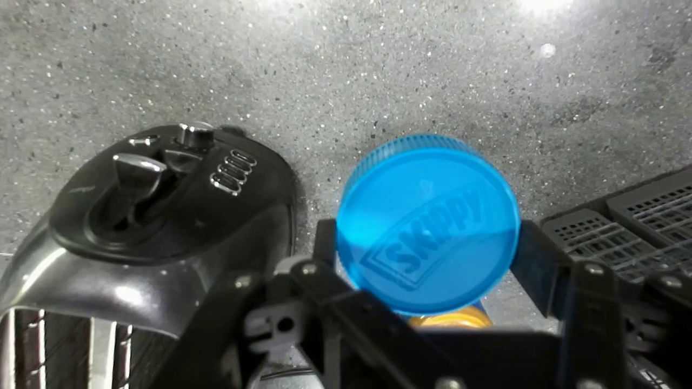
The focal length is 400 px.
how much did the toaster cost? i can't tell its price from a photo.
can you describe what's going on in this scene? a black gripper is at a round blue lid with skippy on it, over a speckled grey surface. a shiny black and silver toaster sits on the left, and there's a dark slatted rack or tray on the right. bright light reflects off the surface near the top.
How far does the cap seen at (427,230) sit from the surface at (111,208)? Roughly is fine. Best guess: 16 centimeters.
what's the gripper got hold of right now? a blue skippy lid
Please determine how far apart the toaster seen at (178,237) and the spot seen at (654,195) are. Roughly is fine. Somewhere around 38 centimeters.
